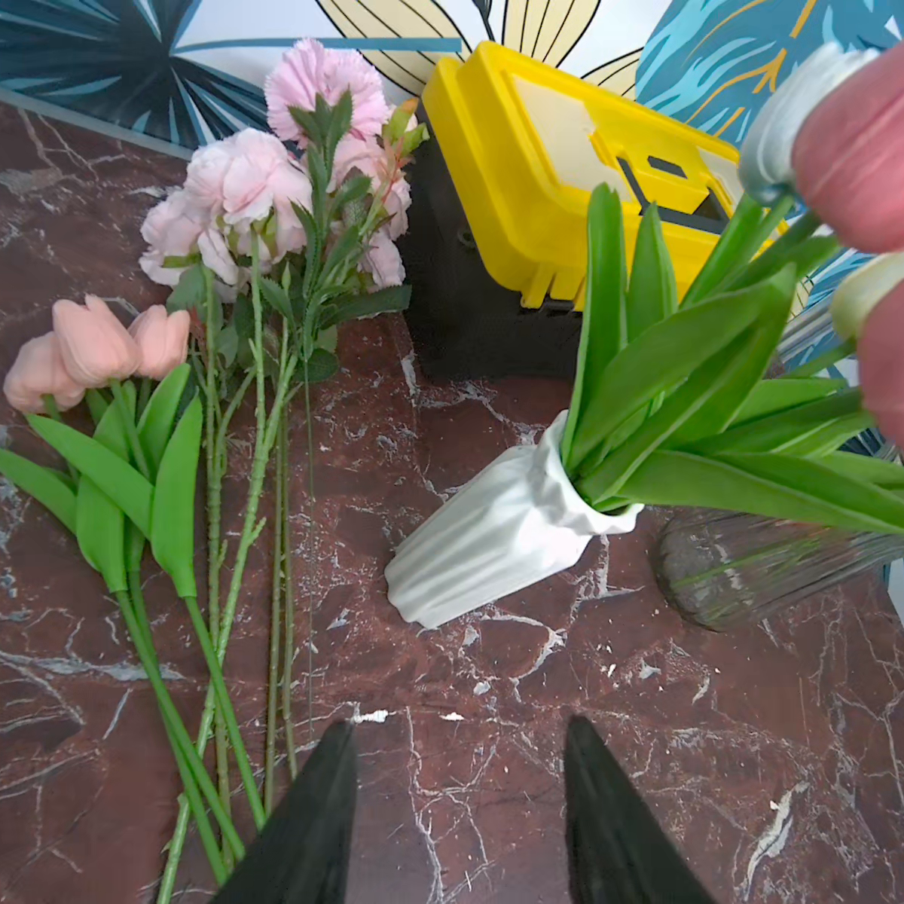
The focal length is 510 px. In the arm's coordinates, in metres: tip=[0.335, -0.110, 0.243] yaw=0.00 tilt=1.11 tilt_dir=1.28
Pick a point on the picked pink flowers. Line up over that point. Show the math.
Picked pink flowers: pixel (243, 188)
Spot straight below the gripper: (249, 769)
Gap right in the picture: about -0.076 m
Gap up in the picture: about 0.270 m
Picture right, in the arm's axes = (cos(yaw), sin(yaw)) = (cos(0.00), sin(0.00)) = (1.000, 0.000)
Picture up, in the arm's axes = (-sin(yaw), cos(yaw)) = (0.000, 1.000)
Move = gap right * picture right + gap up * picture up = -0.076 * (1.000, 0.000) + 0.270 * (0.000, 1.000) = (-0.076, 0.270) m
Target = tip + move = (0.335, -0.110) + (-0.076, 0.270) = (0.259, 0.160) m
Distance to move = sqrt((-0.076)^2 + 0.270^2) = 0.280 m
Lined up to begin with (within 0.02 m)? 0.280 >= 0.02, so no
